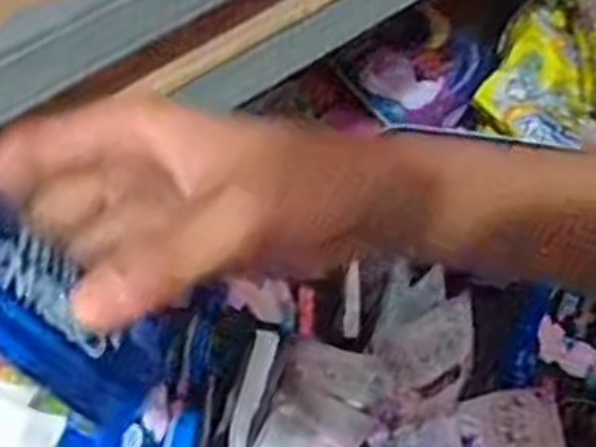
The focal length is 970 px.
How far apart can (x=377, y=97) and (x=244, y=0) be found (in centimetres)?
47.3

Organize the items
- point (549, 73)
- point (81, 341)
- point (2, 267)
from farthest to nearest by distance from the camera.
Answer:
1. point (549, 73)
2. point (81, 341)
3. point (2, 267)

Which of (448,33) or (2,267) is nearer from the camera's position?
(2,267)

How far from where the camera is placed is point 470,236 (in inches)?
16.12

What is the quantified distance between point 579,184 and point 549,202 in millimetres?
21

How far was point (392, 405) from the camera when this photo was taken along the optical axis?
754 mm

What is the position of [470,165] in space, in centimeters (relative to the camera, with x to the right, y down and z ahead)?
(7.0, -2.4, 38.6)

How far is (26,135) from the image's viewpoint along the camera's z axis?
32.8 centimetres

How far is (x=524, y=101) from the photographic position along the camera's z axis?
839 millimetres

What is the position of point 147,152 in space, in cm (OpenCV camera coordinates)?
(-5.1, -2.4, 33.6)

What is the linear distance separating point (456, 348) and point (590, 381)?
0.369 ft

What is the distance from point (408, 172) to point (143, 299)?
0.12 m

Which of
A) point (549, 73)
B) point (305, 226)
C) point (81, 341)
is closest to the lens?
point (81, 341)

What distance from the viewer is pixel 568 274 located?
1.485 ft

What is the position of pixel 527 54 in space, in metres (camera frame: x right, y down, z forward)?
(0.211, -0.155, 0.872)

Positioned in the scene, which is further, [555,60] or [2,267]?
[555,60]

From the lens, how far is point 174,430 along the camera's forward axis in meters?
0.63

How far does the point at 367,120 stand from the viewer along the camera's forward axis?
3.020 feet

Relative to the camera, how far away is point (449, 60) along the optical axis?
948 mm

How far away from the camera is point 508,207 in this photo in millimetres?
404

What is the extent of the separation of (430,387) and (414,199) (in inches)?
15.80

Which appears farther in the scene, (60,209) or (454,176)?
(454,176)

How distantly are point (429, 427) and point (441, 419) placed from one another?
1.2cm
